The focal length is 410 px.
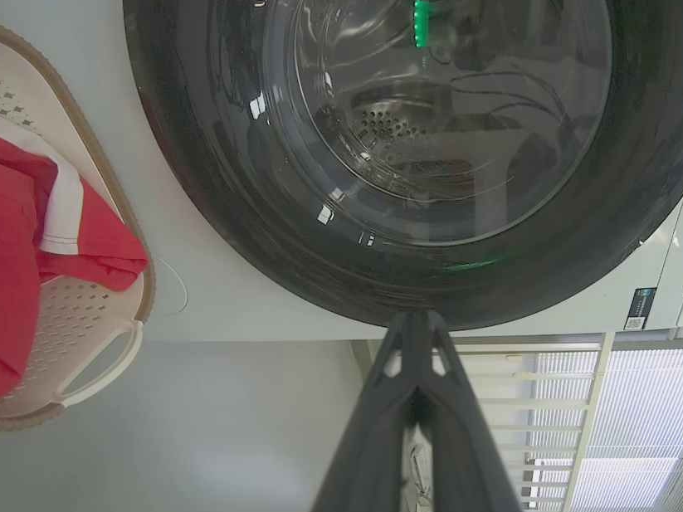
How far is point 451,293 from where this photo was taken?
0.408 meters

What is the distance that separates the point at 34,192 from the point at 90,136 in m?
0.071

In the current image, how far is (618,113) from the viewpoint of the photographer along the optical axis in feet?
0.959

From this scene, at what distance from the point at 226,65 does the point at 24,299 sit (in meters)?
0.243

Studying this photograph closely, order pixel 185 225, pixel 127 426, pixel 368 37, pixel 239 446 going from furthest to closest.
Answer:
1. pixel 239 446
2. pixel 127 426
3. pixel 185 225
4. pixel 368 37

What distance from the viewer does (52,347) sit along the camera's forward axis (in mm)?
418

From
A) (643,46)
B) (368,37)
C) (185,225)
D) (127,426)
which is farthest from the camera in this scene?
(127,426)

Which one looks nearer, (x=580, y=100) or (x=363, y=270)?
(x=580, y=100)

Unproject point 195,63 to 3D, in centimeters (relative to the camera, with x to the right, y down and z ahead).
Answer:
(-11.5, -15.5, 34.3)

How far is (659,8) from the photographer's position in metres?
0.238

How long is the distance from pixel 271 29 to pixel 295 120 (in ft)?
0.264

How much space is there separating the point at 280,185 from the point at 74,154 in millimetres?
196

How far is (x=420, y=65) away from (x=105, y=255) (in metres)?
0.354

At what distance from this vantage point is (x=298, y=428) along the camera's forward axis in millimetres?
1147

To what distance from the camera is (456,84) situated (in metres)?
0.354

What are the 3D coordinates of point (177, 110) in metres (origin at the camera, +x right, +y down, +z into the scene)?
(-0.136, -0.123, 0.365)

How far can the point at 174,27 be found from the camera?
0.329 m

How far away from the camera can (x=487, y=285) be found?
39.4 cm

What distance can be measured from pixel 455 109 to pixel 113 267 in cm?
37.7

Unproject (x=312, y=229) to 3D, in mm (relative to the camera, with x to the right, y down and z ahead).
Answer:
(-27, -27, 417)

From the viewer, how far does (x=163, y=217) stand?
1.562 ft
